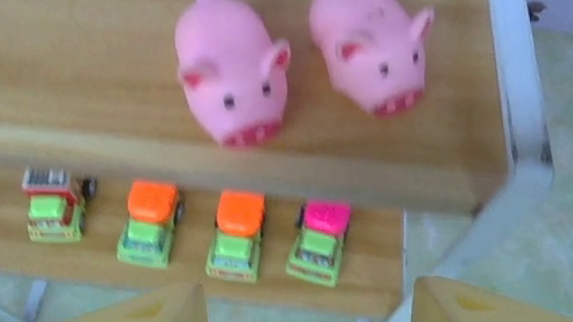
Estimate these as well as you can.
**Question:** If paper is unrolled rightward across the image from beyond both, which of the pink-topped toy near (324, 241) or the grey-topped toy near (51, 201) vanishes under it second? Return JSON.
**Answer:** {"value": "the pink-topped toy"}

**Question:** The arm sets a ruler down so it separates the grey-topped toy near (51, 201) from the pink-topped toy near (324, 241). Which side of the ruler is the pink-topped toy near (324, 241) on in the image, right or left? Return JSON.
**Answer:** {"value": "right"}

